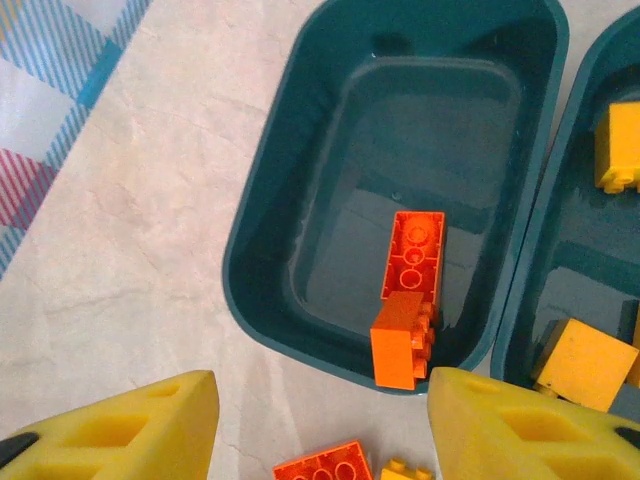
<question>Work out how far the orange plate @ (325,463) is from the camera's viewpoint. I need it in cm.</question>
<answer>Approx. 24.8 cm.</answer>
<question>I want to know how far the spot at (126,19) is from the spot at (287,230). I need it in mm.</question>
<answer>Approx. 399 mm.</answer>
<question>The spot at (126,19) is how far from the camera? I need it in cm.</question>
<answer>Approx. 49.2 cm.</answer>
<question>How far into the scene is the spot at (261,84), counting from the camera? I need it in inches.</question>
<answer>Approx. 14.1 in.</answer>
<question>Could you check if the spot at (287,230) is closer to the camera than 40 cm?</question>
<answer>Yes.</answer>
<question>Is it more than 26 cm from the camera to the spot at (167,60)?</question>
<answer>Yes.</answer>
